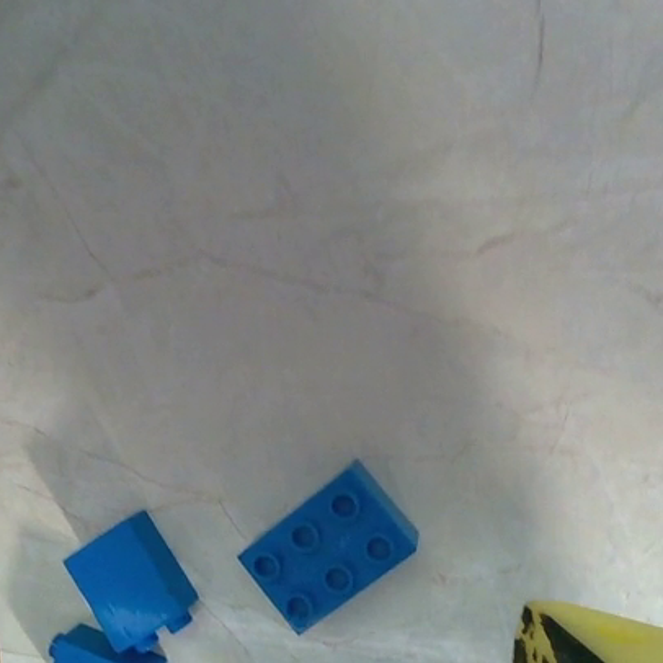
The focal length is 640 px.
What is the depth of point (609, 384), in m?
0.189
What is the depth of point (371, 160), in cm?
20.4
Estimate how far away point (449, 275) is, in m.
0.200
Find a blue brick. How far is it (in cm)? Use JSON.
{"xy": [347, 538], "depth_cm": 19.5}
